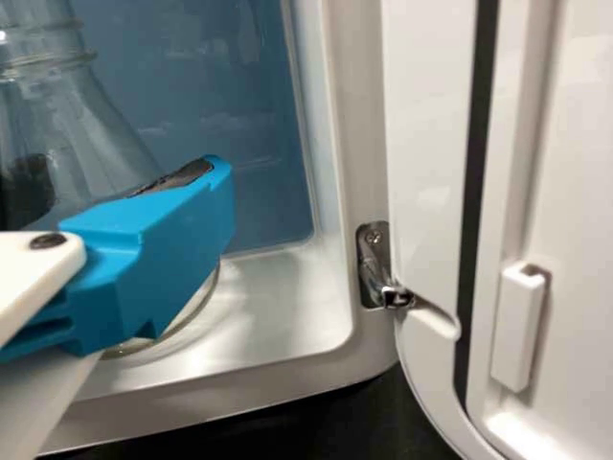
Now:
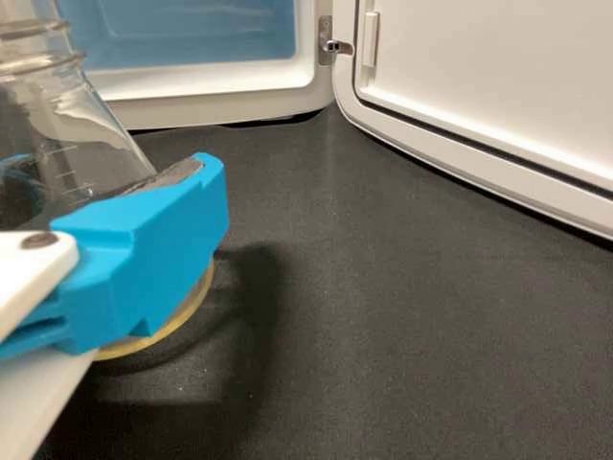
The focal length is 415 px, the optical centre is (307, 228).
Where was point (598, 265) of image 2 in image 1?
out of view
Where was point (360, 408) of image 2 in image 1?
out of view
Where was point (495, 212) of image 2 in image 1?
out of view
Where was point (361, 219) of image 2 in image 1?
out of view
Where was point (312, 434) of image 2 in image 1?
out of view
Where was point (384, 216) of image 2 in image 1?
out of view
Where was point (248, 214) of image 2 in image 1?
out of view
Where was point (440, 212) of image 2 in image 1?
out of view
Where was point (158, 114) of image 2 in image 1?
out of view
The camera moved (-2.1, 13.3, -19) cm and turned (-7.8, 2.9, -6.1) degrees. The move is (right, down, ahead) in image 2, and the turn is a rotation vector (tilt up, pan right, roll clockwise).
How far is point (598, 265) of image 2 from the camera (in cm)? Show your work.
In image 1: out of view, so can't triangulate
Depth ≈ 18.0 cm
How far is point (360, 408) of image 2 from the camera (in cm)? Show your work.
In image 1: out of view, so can't triangulate
Depth ≈ 12.5 cm
